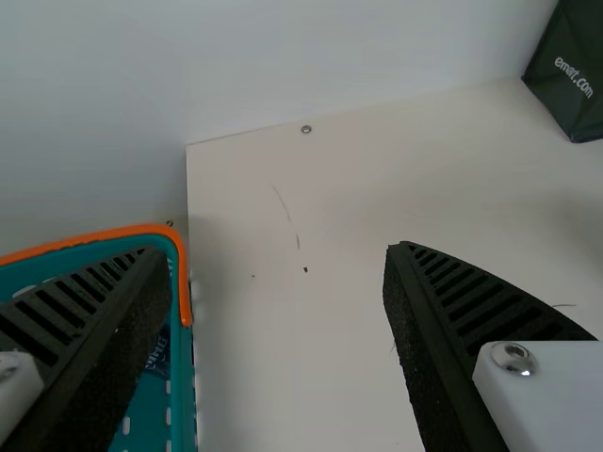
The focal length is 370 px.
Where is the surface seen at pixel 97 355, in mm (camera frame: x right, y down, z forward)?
(-42, 28, 75)

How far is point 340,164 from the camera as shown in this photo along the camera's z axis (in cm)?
47.1

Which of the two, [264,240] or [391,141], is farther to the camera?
[391,141]

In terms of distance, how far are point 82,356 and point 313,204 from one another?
1.239 ft

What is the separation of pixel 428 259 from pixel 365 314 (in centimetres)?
27.7

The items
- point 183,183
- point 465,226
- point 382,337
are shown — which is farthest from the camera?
point 183,183

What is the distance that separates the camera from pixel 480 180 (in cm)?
43.8

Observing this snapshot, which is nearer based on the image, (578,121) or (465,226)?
(465,226)

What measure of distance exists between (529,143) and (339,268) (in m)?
0.292

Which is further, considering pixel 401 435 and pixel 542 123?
pixel 542 123

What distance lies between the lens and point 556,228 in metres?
0.397

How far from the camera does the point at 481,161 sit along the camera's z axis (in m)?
0.451

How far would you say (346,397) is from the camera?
33.5cm

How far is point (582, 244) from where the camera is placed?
0.384 m

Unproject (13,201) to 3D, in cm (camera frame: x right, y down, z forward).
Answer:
(-42.4, -2.9, 53.6)

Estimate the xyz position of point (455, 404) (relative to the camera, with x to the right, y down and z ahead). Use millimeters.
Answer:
(28, 33, 65)

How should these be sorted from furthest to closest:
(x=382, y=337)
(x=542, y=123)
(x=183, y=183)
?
1. (x=183, y=183)
2. (x=542, y=123)
3. (x=382, y=337)

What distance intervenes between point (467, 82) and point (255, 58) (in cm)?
29.9

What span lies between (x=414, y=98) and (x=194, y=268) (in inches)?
14.68

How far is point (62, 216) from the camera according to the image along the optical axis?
585 mm

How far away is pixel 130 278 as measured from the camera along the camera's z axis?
10.0cm

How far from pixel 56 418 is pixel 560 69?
58.5cm

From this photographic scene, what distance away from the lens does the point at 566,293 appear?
36.1 centimetres
